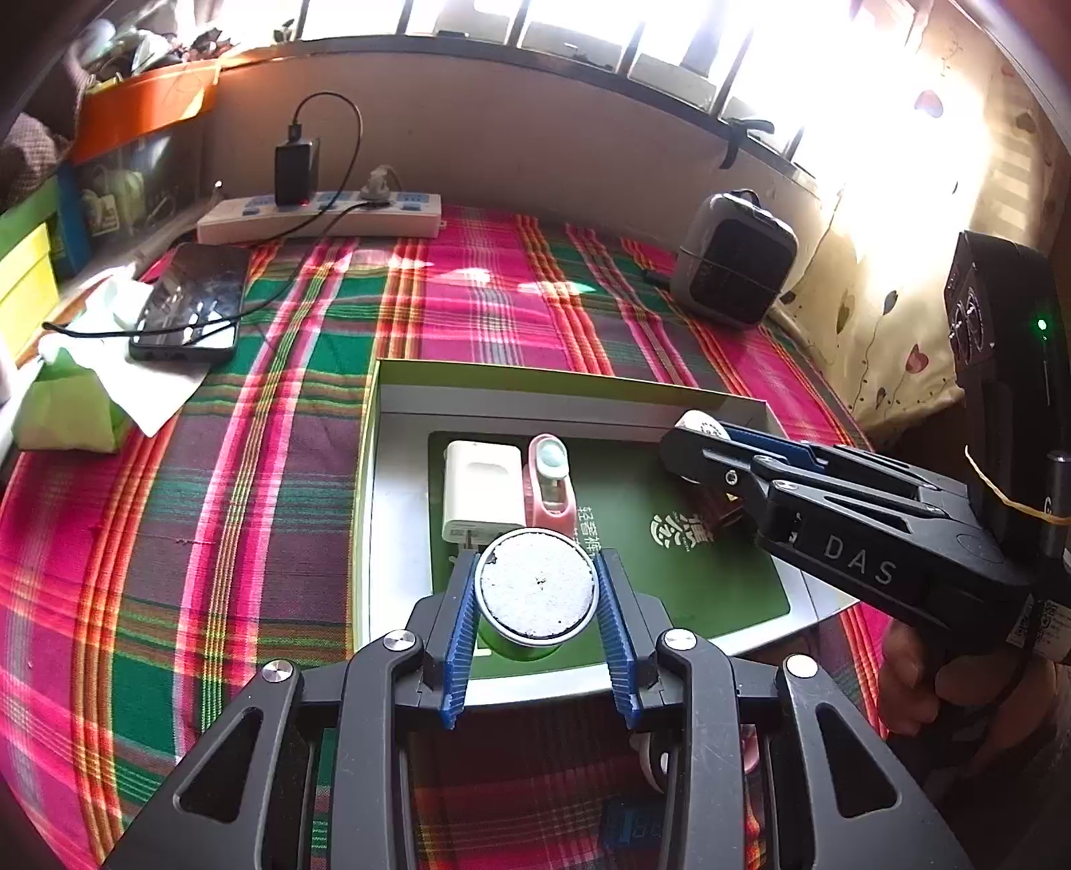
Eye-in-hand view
In terms of depth, which comes first from the camera: the green-rimmed box at (569,392) or the white plug adapter at (482,489)?
=> The white plug adapter.
Check whether the white plug adapter at (482,489) measures more than 2 cm from side to side.
=> Yes.
Seen from the camera, which is farther off, the power strip at (322,218) or the plaid cloth at (268,469)?
=> The power strip.
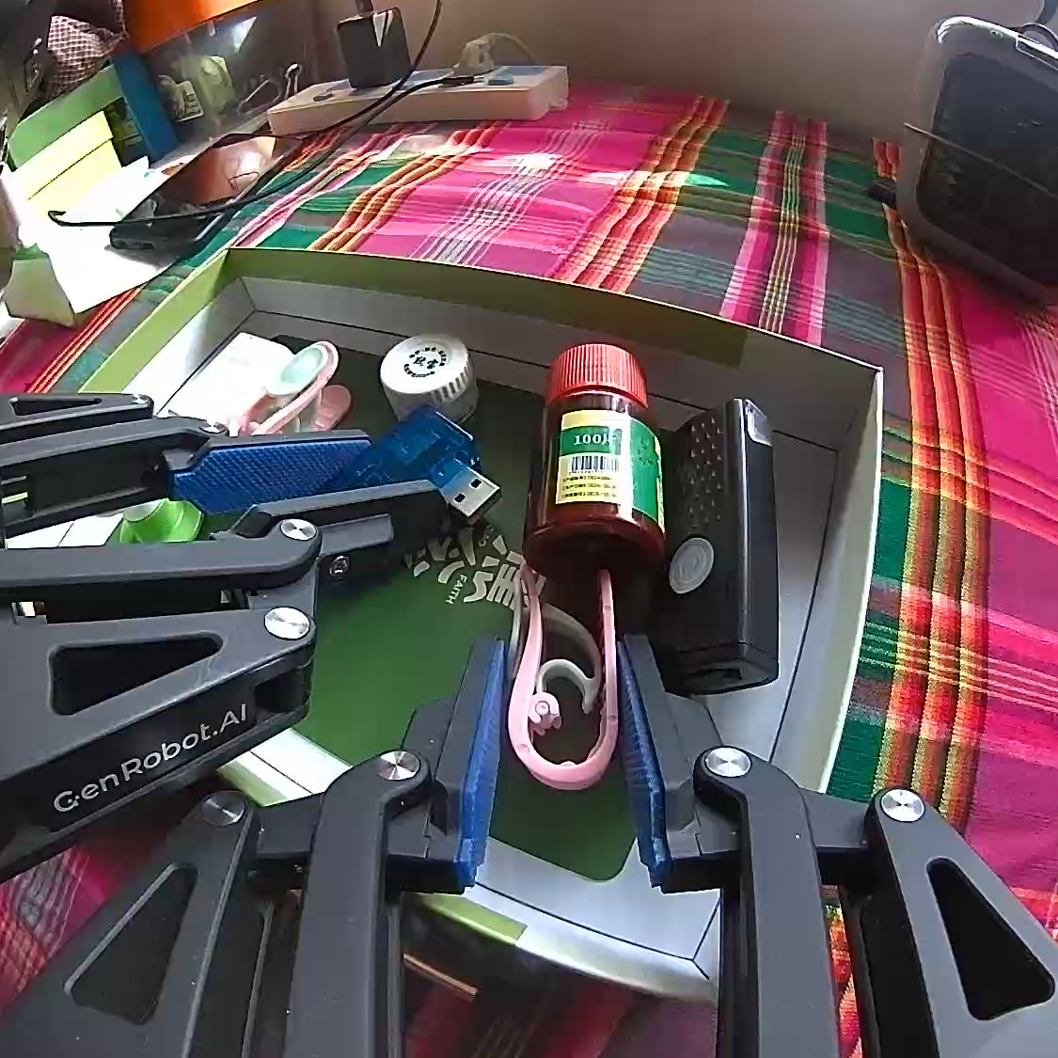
Check whether the black remote at (723,546) measures more than 5 cm from side to side.
=> No.
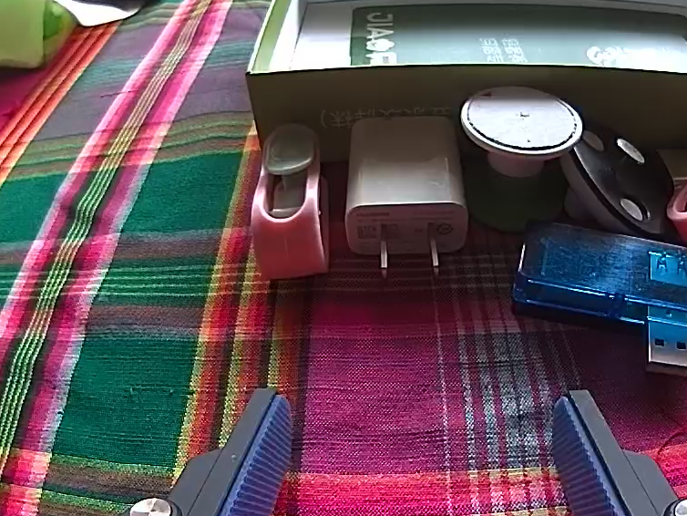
Check whether the white charger at (406,187) measures more than 7 cm from side to side.
=> No.
